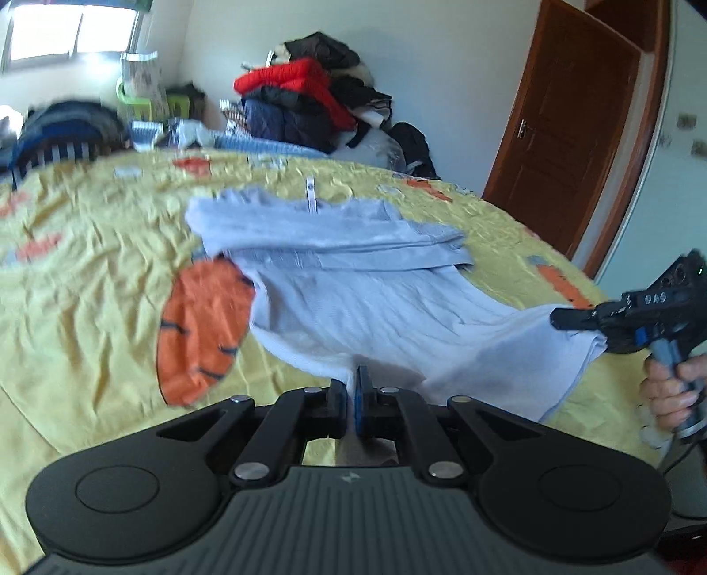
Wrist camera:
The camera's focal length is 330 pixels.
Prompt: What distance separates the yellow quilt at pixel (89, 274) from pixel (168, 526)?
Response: 32.7 cm

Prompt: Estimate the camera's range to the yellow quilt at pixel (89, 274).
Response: 25.9 cm

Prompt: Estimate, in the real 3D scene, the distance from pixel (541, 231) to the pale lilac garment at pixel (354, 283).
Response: 234.5 cm

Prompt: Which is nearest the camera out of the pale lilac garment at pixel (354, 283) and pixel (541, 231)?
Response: the pale lilac garment at pixel (354, 283)

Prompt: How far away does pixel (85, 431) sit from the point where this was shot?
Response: 14.5 cm

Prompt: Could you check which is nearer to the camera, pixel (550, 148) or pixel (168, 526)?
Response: pixel (168, 526)

